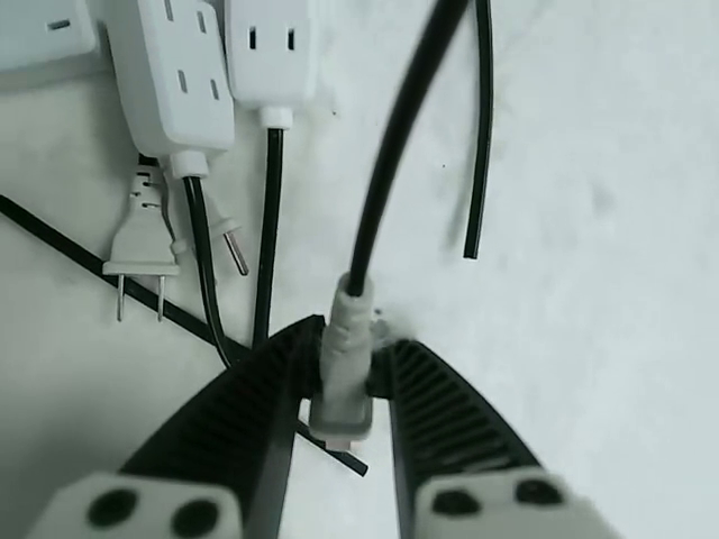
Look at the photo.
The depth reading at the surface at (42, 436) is 18 cm.
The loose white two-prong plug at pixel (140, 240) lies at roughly 17 cm from the camera.
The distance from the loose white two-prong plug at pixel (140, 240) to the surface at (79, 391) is 6 cm.
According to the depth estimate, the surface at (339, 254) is 19 cm from the camera.
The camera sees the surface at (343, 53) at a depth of 18 cm.
